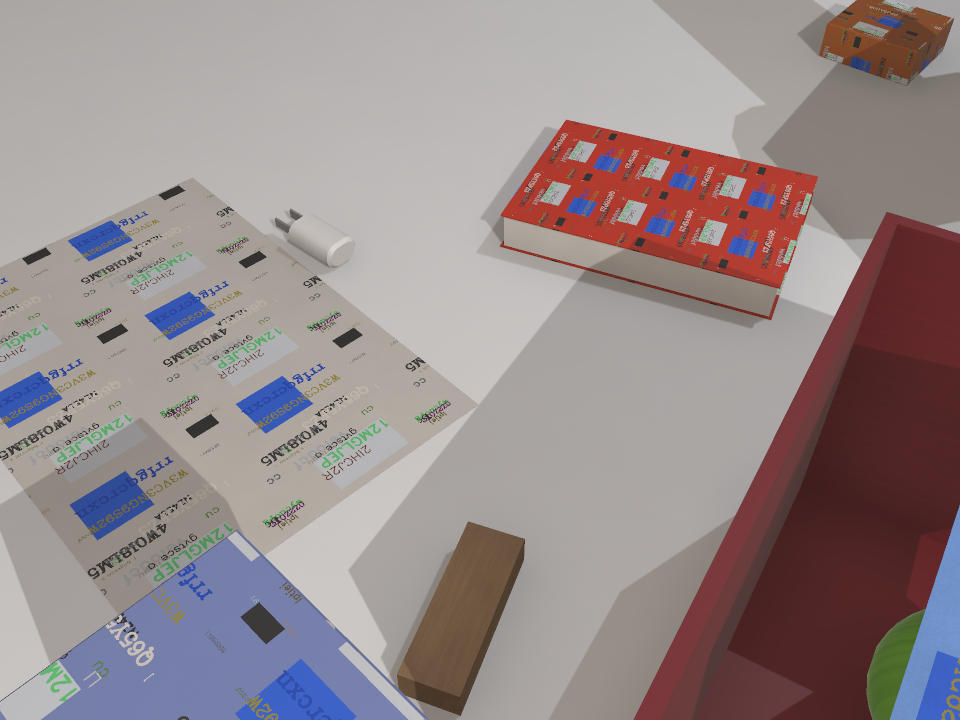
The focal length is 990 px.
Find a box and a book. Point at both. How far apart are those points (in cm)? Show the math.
Box: at (886, 38), depth ≈ 77.4 cm
Book: at (662, 216), depth ≈ 62.3 cm
Offset across the image ≈ 25.9 cm
Depth offset = 77.4 - 62.3 = 15.1 cm
Distance = √(offset across the image² + depth offset²) = √(25.9² + 15.1²) = 30.0 cm
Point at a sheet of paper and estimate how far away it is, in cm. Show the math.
Pixel: (194, 390)
Opposite edges: (23, 487), (320, 279)
Apparent span = √((320 - 23)² + (487 - 279)²) = 363 px
Actual span ≈ 21.0 cm
Distance = focal length × actual span / apparent span = 990 × 21.0 / 363 = 57.3 cm
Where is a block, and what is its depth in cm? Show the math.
Pixel: (461, 618)
Opposite edges: (425, 702), (495, 530)
Apparent span = √((495 - 425)² + (702 - 530)²) = 186 px
Actual span ≈ 8.5 cm
Distance = focal length × actual span / apparent span = 990 × 8.5 / 186 = 45.2 cm
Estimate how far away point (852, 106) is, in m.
0.760
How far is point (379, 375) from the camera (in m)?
0.564
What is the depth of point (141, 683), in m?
0.218
